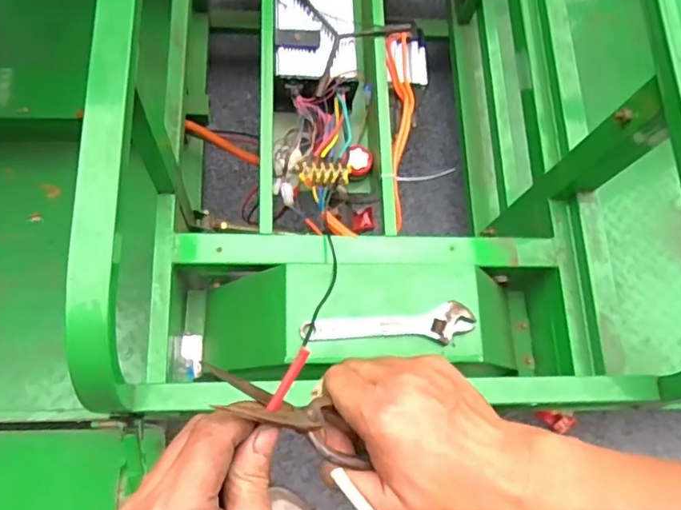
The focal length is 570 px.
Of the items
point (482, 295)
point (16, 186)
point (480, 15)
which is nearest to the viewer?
point (482, 295)

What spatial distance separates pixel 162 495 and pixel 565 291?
0.837 metres

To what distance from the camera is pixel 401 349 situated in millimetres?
796

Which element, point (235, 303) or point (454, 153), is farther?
point (454, 153)

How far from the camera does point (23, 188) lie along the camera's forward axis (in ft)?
4.300

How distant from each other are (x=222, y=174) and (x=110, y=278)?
997 millimetres

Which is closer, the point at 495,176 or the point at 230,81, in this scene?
the point at 495,176

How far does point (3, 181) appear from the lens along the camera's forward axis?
4.188 feet

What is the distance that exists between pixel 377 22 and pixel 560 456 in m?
0.932

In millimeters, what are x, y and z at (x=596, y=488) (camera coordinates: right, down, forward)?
(134, 122, 306)

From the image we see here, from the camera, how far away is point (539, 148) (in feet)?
3.425

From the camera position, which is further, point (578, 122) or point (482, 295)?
point (578, 122)

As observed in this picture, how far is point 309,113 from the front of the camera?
1008mm

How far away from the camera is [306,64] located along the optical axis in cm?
101.8

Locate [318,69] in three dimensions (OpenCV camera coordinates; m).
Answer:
(-0.039, -0.327, 1.014)

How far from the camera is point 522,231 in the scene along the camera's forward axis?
3.801ft

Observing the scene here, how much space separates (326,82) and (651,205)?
87.8 centimetres

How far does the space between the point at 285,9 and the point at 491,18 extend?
0.597m

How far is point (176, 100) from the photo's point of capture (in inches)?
37.22

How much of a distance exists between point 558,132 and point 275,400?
2.929ft

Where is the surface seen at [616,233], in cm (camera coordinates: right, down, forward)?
(65.2, -5.2, 138.8)

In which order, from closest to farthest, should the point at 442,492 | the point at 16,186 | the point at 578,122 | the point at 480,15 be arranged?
the point at 442,492, the point at 578,122, the point at 16,186, the point at 480,15

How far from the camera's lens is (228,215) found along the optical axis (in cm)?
146.5
